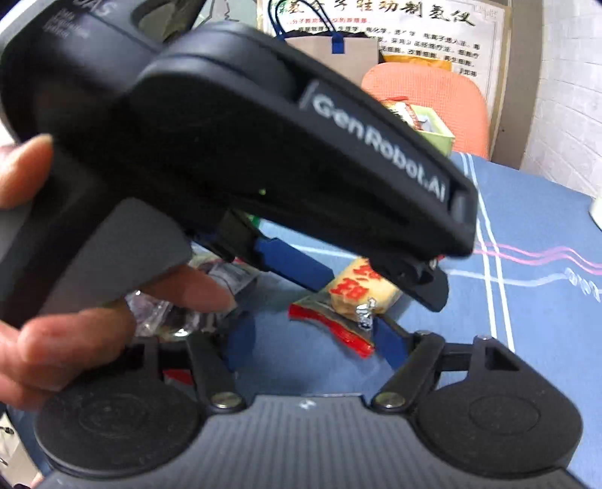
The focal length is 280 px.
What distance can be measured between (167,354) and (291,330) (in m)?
0.095

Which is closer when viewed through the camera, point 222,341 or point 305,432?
point 305,432

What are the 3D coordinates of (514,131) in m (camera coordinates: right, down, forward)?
(0.794, -0.469, 0.802)

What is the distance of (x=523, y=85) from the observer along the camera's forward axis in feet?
2.211

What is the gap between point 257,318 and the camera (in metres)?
0.173

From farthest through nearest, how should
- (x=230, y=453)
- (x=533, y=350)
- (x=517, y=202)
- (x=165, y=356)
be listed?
(x=517, y=202) → (x=533, y=350) → (x=165, y=356) → (x=230, y=453)

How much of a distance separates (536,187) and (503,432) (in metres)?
0.465

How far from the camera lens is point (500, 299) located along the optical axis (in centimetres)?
17.5

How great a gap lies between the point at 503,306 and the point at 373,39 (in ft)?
2.744

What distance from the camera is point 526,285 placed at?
18.4cm

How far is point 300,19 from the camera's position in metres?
0.822

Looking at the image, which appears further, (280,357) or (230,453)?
(280,357)

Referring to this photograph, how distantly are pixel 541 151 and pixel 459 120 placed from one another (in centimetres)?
40.9

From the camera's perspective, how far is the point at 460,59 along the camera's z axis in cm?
73.2

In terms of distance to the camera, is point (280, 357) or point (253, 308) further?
point (253, 308)

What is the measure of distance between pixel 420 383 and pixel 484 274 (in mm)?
176

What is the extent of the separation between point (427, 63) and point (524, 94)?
0.400 m

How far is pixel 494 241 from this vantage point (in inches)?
9.05

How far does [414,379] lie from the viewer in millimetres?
65

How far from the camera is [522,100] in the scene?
0.709 metres

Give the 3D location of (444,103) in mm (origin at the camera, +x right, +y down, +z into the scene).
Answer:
(349, -387, 596)

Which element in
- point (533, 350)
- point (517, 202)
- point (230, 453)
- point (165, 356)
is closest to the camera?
point (230, 453)

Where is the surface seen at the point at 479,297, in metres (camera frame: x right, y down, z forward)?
(0.124, 0.033, 0.179)
